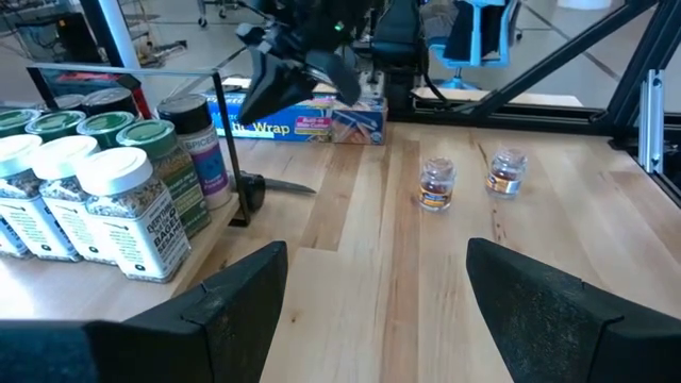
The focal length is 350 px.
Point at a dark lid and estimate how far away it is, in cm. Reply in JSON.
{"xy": [183, 110], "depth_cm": 29.5}
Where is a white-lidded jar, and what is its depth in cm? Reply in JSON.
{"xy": [62, 153], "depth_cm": 25.1}
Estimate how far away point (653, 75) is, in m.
0.50
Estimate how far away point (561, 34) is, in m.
3.40
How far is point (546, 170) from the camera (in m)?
0.49
